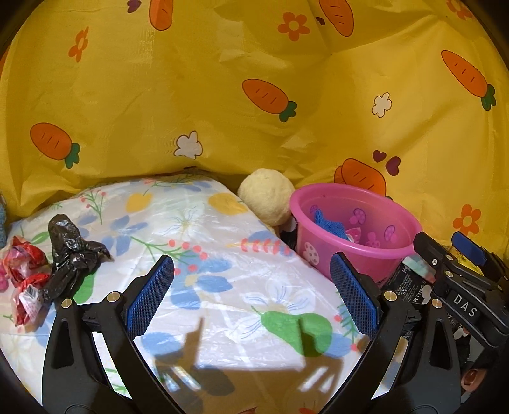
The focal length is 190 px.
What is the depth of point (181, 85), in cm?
30.0
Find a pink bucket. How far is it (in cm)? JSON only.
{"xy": [389, 227], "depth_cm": 32.1}
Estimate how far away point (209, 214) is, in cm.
33.8
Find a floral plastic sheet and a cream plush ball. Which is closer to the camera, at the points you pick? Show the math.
Floral plastic sheet: at (221, 342), depth ≈ 16.0 cm
Cream plush ball: at (266, 191), depth ≈ 42.7 cm
Comparison: 16.0 < 42.7
Closer to the camera: floral plastic sheet
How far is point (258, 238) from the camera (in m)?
0.311
